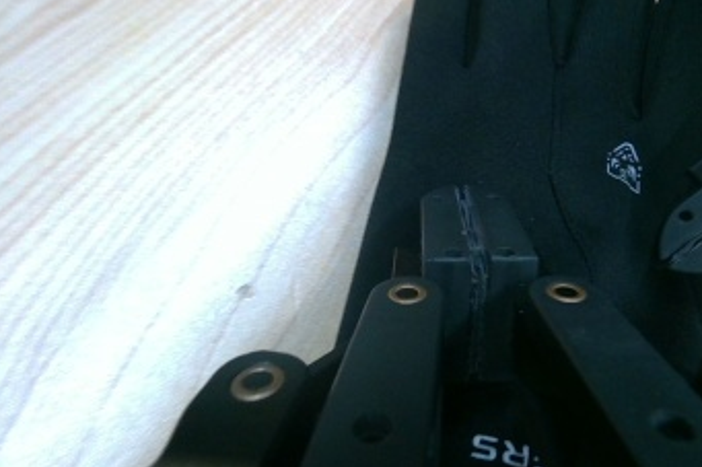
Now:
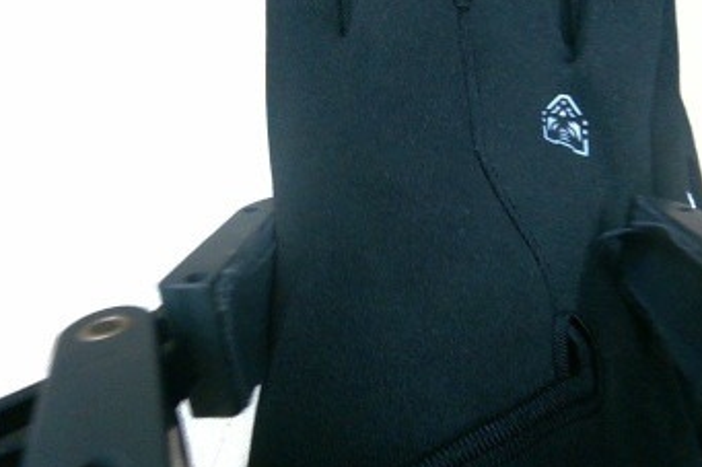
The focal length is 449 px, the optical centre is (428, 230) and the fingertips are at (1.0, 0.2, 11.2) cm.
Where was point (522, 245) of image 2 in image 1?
[573, 247]
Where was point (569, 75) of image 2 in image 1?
[634, 129]
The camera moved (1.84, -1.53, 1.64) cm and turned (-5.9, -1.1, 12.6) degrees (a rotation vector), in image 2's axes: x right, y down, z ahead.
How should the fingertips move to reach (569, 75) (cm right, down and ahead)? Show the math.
In image 1: (634, 129)
Lens distortion: small
Without the rotation = (634, 129) rotated by (5.9, 1.1, -12.6) degrees = (618, 32)
Parallax in x = 618 - 569 = 49 px
Pixels from centre = 618 - 428 = 190 px
Depth = (focal length × move right - pixels from centre × move ahead) / parallax = (449 × 1.84 - 190 × 1.64) / 49 = (826.16 - 311.6) / 49 = 514.56 / 49 = 10.5 cm
Right of the camera = (x - centre x) × depth / focal length = (569 - 428) × 10.5 / 449 = 3.3 cm
Down from the camera = (y - centre y) × depth / focal length = (75 - 230) × 10.5 / 449 = -3.6 cm
From the fingertips = (right, down, depth) - fingertips = (3.3, -3.6, 10.5) - (1.0, 0.2, 11.2) = (2.3, -3.8, -0.7) cm
Is that point where the fingertips would close? no
